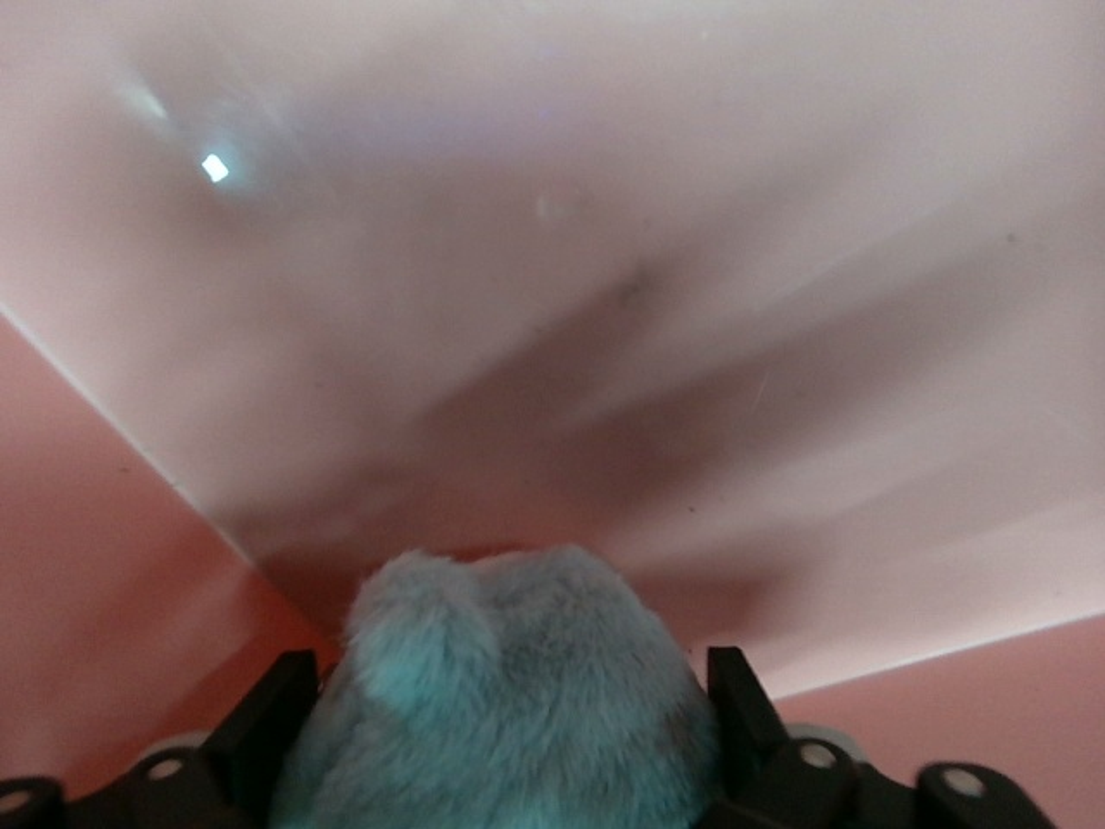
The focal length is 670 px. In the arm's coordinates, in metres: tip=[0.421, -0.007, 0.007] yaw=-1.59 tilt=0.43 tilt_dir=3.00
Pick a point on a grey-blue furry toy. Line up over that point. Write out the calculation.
Grey-blue furry toy: pixel (499, 691)
Spot straight below the gripper: (517, 621)
Error right in the picture ~ 0.001 m
Error up in the picture ~ 0.029 m (measured parallel to the ground, though from here the point appears below the landing spot)
Picture right, in the arm's axes = (cos(yaw), sin(yaw)) = (cos(-1.59), sin(-1.59)) = (-0.019, -1.000)
Picture up, in the arm's axes = (-sin(yaw), cos(yaw)) = (1.000, -0.019)
Move = error right * picture right + error up * picture up = 0.001 * (-0.019, -1.000) + 0.029 * (1.000, -0.019) = (0.029, -0.002) m
Target = tip + move = (0.421, -0.007) + (0.029, -0.002) = (0.450, -0.009) m
Length of the move = sqrt(0.029**2 + (-0.002)**2) = 0.029 m
Lined up before moving (within 0.02 m)? 0.029 >= 0.02, so no
